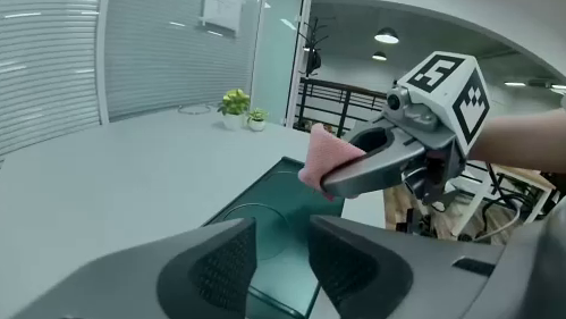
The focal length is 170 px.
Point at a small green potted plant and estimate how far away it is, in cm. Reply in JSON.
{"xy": [236, 102], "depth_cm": 61.6}
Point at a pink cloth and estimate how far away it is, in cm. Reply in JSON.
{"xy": [329, 151], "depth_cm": 15.7}
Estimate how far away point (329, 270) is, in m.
0.09
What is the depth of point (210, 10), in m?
0.83
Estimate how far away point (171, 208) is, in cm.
25.7
